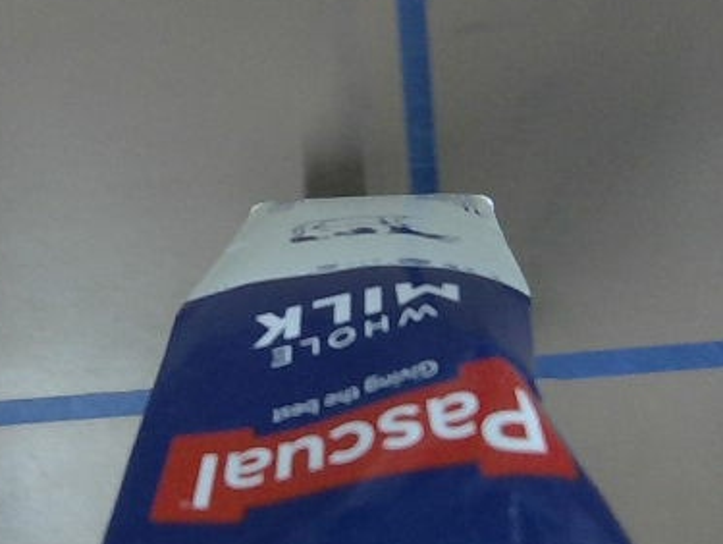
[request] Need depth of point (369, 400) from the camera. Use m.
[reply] 0.127m
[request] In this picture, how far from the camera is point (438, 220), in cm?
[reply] 21.4cm
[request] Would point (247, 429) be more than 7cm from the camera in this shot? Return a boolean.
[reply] true
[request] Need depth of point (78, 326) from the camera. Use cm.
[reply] 32.3cm
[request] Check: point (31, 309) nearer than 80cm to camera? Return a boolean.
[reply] true
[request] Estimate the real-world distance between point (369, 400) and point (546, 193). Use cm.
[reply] 20.8cm
